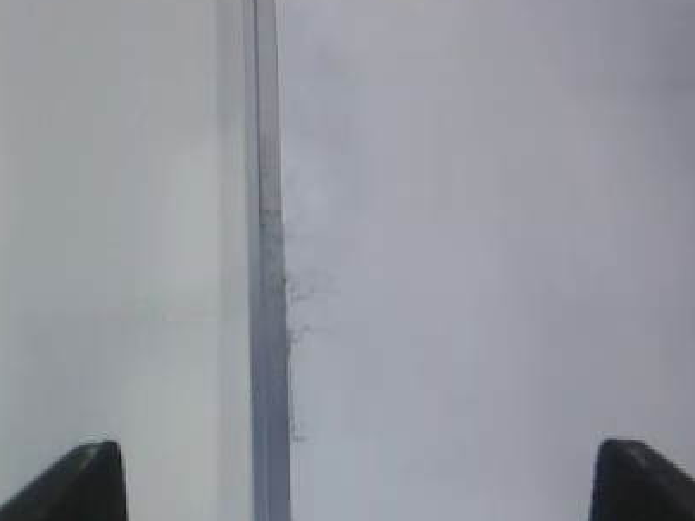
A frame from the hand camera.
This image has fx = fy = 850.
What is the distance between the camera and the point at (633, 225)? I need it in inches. 16.8
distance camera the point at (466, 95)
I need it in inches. 17.8
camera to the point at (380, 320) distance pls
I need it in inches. 16.2
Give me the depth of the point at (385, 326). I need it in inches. 16.1
